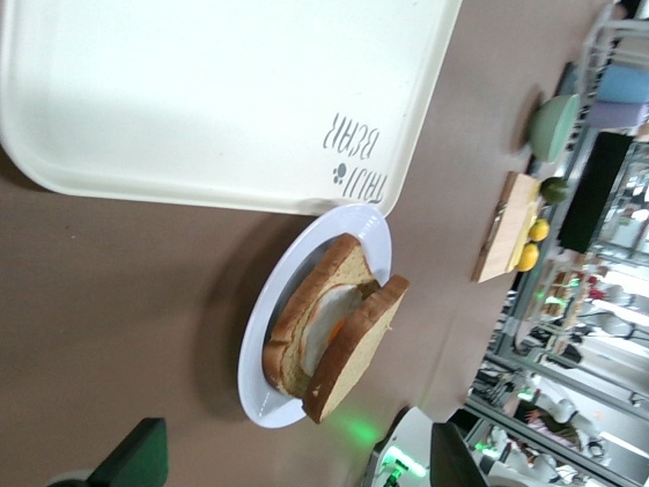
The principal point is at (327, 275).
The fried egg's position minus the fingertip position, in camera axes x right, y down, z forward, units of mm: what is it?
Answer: (20, -37, 230)
